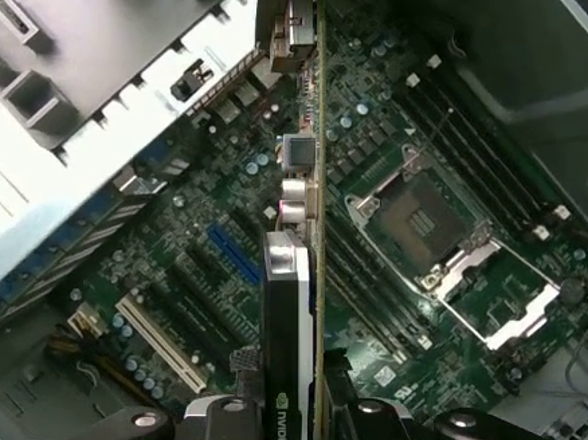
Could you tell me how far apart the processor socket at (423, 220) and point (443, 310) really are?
6.9 centimetres

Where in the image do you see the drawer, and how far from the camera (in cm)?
not in frame

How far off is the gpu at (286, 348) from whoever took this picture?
13.2 centimetres

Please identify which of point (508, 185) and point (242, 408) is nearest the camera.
point (242, 408)

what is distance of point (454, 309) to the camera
40.2 centimetres

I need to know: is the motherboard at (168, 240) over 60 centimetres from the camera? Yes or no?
no

